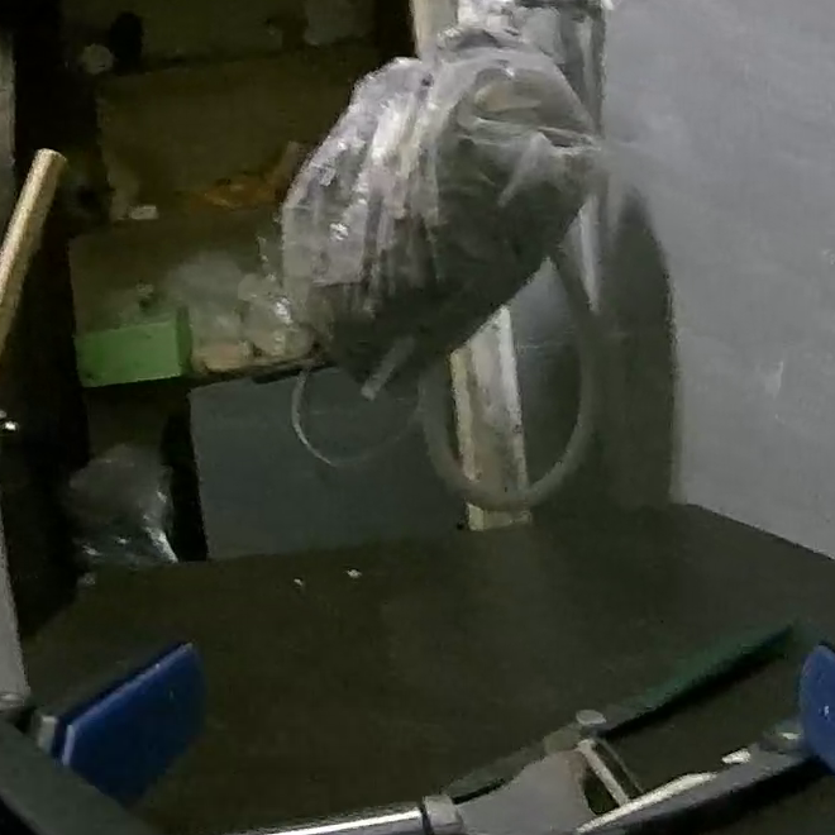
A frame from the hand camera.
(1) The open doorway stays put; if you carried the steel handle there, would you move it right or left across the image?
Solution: left
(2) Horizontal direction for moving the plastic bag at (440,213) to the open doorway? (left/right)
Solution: left
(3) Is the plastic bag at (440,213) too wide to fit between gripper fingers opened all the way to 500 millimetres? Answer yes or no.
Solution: No.
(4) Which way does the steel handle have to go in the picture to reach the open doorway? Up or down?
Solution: up
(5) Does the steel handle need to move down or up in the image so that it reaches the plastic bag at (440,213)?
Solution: up
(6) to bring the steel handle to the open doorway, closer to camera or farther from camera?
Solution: farther
